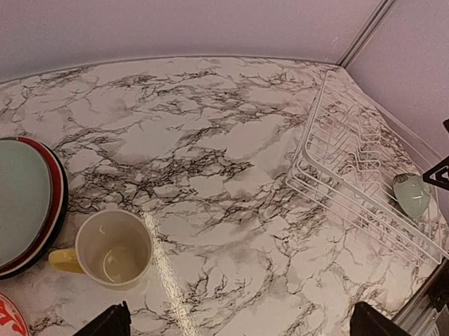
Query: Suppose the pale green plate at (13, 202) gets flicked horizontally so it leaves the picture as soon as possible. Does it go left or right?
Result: left
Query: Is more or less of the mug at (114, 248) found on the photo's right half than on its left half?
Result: less
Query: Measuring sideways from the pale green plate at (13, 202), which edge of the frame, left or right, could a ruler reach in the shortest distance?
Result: left
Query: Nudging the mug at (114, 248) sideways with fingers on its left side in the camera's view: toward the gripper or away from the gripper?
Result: toward the gripper
